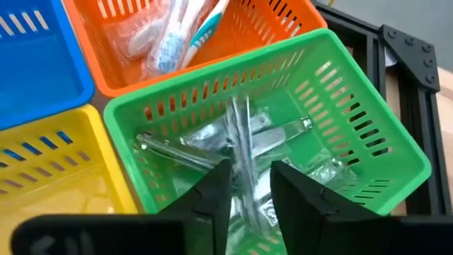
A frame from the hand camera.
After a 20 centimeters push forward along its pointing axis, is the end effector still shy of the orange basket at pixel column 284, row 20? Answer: no
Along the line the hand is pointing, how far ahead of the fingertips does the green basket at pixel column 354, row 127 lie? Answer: 5.5 centimeters
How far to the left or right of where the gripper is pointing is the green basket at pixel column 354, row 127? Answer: 7.9 centimeters to the right
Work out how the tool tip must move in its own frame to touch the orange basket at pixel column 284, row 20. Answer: 3.3 centimeters to the right; 7.2 centimeters up; 10.0 centimeters forward
